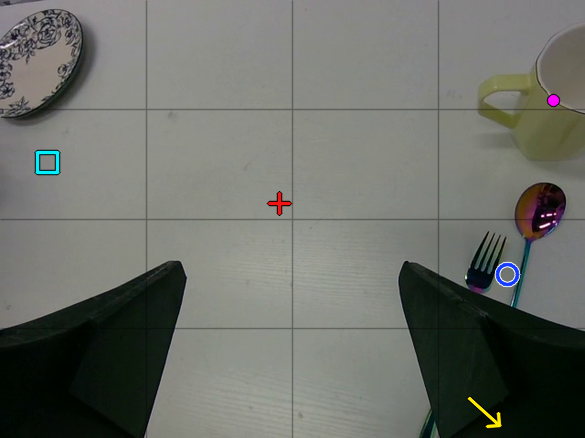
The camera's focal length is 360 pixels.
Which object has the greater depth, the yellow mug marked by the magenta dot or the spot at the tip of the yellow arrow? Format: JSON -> {"result": "yellow mug marked by the magenta dot"}
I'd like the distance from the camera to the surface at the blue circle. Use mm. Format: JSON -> {"result_mm": 340}
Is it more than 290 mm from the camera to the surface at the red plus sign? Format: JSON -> {"result": true}
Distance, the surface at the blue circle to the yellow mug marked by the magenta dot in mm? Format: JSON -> {"result_mm": 160}
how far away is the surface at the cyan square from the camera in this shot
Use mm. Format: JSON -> {"result_mm": 558}
